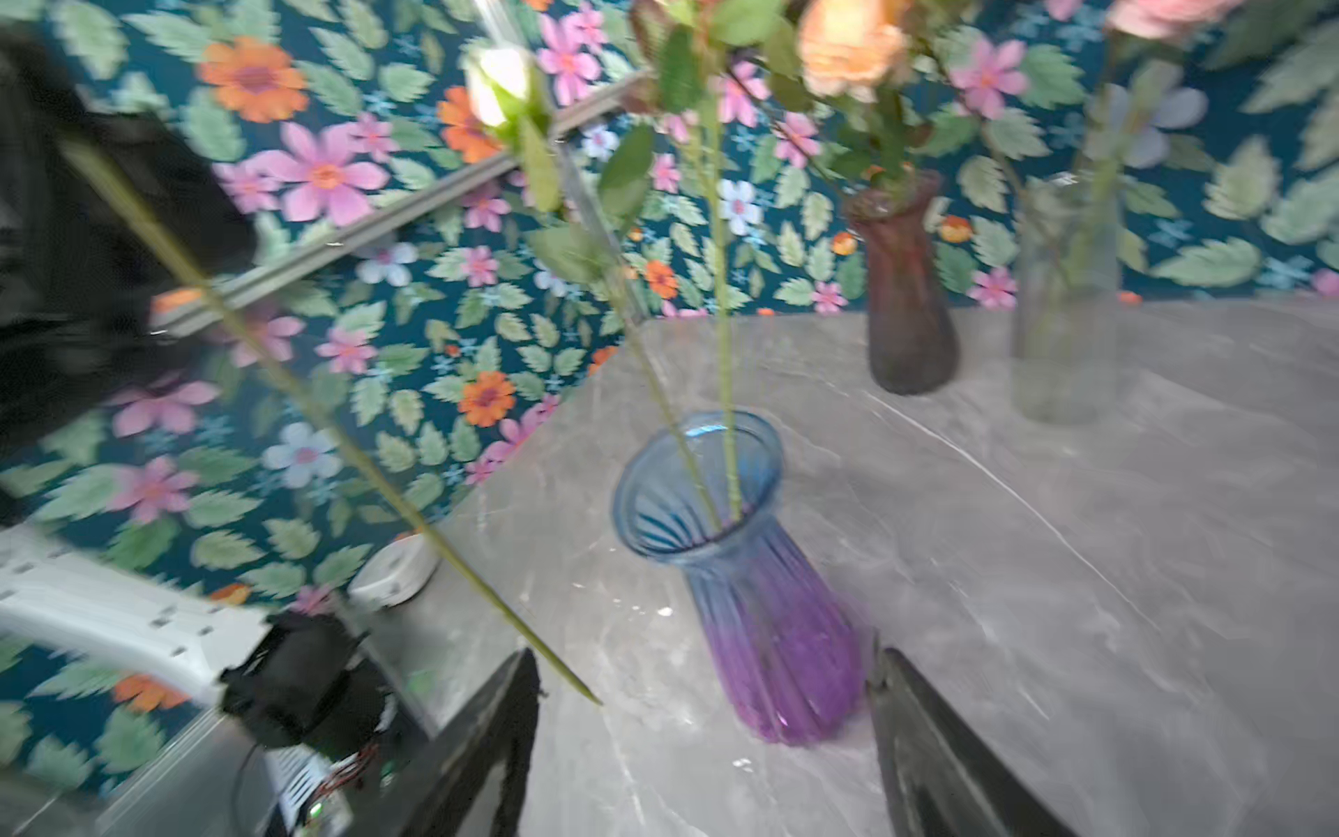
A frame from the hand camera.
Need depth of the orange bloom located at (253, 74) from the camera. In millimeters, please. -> 597 millimeters
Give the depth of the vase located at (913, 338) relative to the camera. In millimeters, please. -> 518 millimeters
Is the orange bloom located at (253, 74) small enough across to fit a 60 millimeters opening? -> No
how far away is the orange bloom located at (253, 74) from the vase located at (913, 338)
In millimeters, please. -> 874 millimeters
